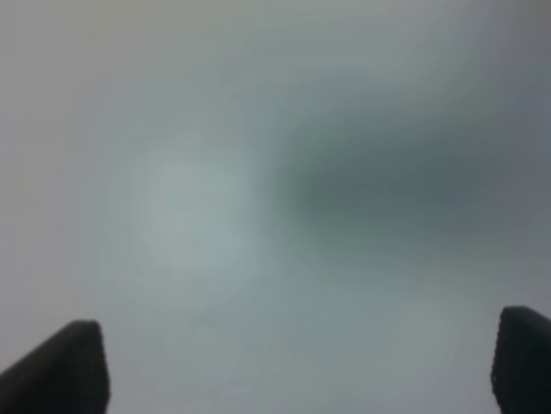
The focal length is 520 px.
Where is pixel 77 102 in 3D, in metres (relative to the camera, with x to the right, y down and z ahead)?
(-0.078, -0.043, 0.208)

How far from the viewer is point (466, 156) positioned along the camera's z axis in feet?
0.64

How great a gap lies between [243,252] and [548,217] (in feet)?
0.39

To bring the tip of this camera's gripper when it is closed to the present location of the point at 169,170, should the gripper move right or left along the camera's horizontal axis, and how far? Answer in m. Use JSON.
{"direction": "left", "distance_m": 0.047}

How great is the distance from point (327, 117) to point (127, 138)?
0.263ft

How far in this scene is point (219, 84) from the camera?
0.20 meters

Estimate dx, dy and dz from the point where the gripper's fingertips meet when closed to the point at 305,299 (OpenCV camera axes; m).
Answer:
(0.008, 0.006, 0.094)

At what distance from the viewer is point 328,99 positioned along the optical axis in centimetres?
19.7

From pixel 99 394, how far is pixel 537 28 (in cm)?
18.1

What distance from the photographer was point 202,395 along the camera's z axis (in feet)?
0.75

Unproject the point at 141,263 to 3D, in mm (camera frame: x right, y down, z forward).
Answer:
(-56, 22, 219)

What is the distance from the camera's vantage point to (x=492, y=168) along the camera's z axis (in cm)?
19.5

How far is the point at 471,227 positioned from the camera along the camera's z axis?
0.20 metres

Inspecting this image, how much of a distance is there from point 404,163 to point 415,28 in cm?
4.9

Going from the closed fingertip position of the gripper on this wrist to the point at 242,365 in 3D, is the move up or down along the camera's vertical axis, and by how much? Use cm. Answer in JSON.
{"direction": "down", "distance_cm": 3.5}

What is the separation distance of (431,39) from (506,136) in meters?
0.04

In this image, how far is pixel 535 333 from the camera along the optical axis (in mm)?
101

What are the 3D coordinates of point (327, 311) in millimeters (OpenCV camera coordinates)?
(22, 42, 213)

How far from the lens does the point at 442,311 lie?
20.8 cm

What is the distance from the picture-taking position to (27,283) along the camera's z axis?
0.744 feet

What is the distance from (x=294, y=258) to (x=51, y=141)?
4.31 inches

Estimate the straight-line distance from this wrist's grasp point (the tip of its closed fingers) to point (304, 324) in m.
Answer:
0.10
